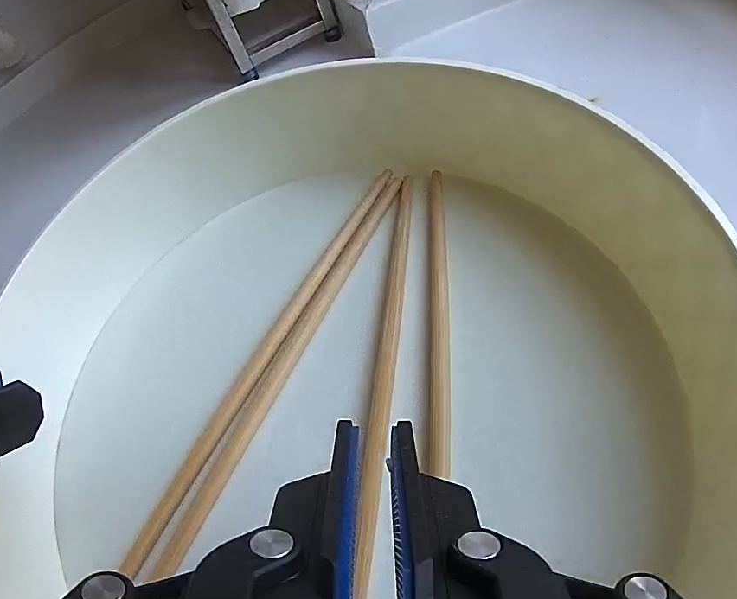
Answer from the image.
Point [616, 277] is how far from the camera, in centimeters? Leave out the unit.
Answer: 19.5
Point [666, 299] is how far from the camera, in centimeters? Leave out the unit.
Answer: 17.3
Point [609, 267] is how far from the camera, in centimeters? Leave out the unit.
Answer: 19.8
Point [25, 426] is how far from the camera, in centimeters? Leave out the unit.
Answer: 12.8
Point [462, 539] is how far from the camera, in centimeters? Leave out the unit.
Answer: 7.8
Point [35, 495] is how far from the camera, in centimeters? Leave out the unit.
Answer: 19.0
